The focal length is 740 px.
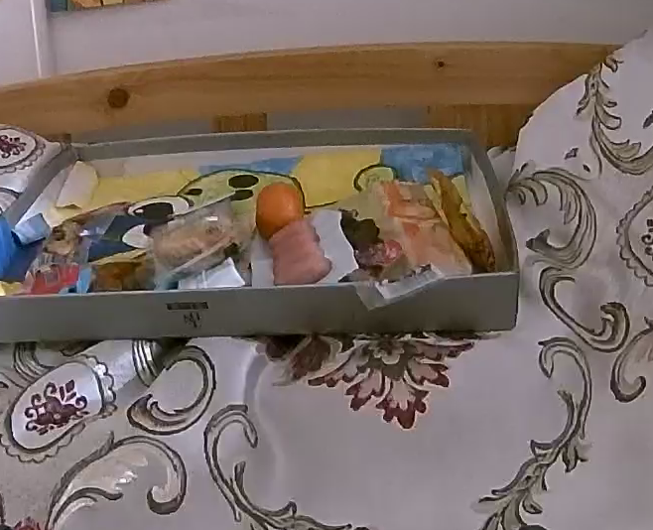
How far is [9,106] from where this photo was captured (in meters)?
0.639

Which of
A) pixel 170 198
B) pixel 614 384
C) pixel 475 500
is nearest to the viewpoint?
pixel 475 500

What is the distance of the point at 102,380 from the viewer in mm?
406

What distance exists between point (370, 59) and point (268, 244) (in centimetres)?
23.2

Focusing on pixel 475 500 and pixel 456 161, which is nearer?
pixel 475 500

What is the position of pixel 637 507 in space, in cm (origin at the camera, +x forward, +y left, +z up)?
(28.6, -13.5, -10.0)

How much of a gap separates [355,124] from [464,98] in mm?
98

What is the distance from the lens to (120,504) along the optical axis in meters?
0.331

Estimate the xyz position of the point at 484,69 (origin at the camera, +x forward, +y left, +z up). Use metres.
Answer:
(0.617, -0.137, 0.170)

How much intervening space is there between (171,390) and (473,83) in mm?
390

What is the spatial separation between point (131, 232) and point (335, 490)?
28.2 cm

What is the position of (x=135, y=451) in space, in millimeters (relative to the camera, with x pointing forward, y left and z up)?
(346, 93, -90)

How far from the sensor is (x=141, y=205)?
1.923ft

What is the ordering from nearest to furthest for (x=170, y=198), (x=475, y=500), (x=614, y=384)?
(x=475, y=500) < (x=614, y=384) < (x=170, y=198)

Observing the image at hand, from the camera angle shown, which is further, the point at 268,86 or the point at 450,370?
the point at 268,86

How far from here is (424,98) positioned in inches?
24.76

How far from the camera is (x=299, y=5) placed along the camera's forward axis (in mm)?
676

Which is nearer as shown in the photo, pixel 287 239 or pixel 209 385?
pixel 209 385

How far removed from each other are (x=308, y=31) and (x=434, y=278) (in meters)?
0.387

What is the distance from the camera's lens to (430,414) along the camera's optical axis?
36.6cm

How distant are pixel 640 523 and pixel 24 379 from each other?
35.8cm

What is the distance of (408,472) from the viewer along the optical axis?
35.0cm

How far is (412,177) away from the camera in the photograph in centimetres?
59.1
